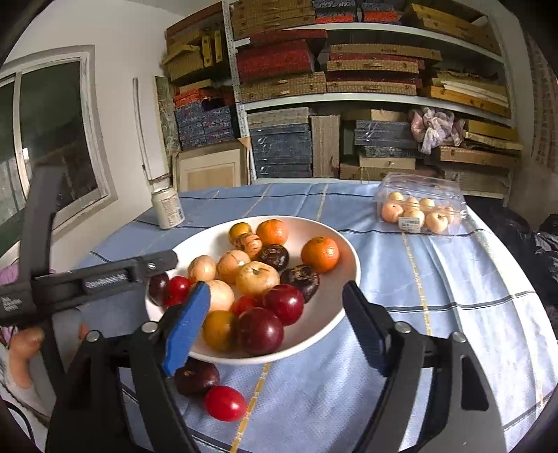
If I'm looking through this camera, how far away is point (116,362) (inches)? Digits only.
2.2

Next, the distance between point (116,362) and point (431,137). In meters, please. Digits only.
1.289

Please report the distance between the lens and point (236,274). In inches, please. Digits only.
8.8

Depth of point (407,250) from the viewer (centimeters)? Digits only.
27.6

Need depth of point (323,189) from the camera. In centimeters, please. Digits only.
51.7

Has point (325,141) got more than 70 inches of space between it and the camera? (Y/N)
N

